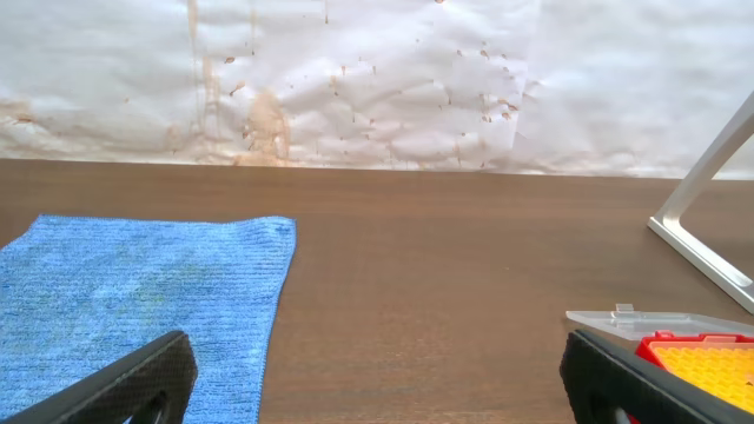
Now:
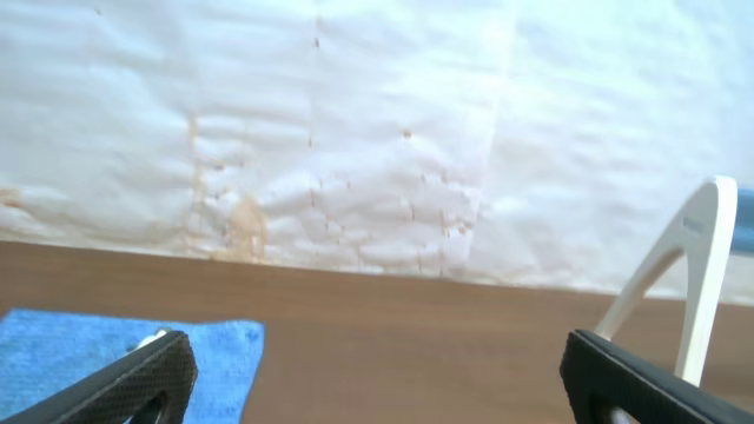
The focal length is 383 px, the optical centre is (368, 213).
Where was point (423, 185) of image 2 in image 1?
[460, 63]
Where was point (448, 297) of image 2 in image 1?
[491, 188]
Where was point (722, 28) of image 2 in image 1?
out of view
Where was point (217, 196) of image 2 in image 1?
[231, 93]
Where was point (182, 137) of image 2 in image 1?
[183, 24]
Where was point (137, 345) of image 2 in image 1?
[164, 244]
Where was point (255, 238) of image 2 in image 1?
[277, 138]
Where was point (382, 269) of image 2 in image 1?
[417, 164]
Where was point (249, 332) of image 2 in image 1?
[279, 227]
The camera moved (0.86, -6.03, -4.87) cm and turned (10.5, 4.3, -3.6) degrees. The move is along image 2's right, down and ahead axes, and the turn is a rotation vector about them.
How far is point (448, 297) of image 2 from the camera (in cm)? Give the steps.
Same point in image 1: (491, 188)
Lens distortion: small
Without the rotation = (491, 188) rotated by (-10.5, -4.3, 3.6) degrees = (460, 265)
Disparity in y = 265 - 297 = -32 px
Pixels from centre = 265 - 213 = 52 px
Depth = (focal length * move down - pixels from centre * move ahead) / disparity = (383 * (-6.03) - 52 * (-4.87)) / (-32) = (-2309.49 - (-253.24)) / (-32) = -2056.25 / (-32) = 64.3 cm
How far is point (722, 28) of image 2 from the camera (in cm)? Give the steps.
Same point in image 1: out of view, so can't triangulate
Estimated depth ≈ 61.9 cm
